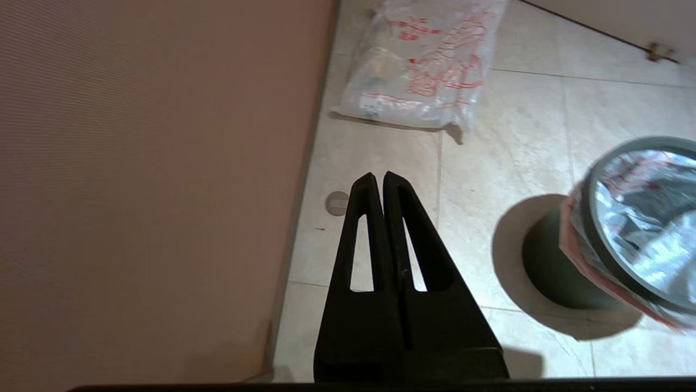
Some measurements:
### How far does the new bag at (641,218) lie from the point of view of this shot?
0.601 metres

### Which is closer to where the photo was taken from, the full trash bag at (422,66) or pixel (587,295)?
pixel (587,295)

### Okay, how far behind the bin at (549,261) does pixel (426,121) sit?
0.188 metres

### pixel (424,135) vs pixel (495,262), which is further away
pixel (424,135)

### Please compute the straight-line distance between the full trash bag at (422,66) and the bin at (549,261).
0.510 metres

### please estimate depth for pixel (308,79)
0.743 metres

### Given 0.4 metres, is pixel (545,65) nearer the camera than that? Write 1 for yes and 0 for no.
0

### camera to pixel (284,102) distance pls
0.607 metres

